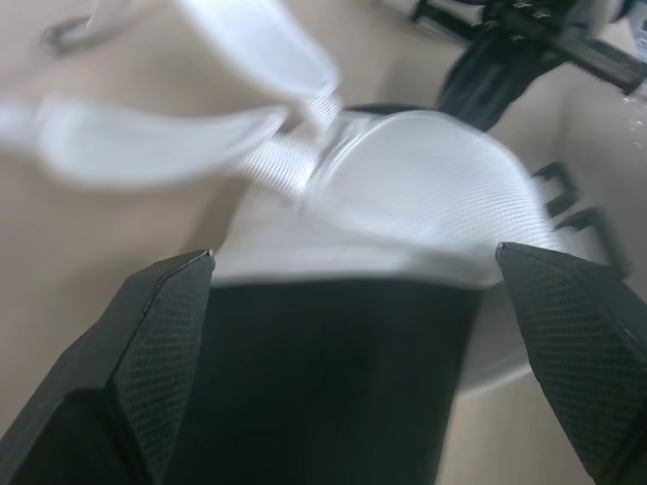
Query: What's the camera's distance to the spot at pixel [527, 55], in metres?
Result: 0.19 metres from the camera.
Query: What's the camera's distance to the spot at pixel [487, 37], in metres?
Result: 0.20 metres from the camera.
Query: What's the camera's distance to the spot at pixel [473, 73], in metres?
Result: 0.19 metres from the camera.
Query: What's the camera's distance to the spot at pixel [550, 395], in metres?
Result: 0.08 metres from the camera.
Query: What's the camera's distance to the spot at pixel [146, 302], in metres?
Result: 0.07 metres from the camera.
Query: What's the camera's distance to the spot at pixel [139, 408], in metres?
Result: 0.06 metres from the camera.
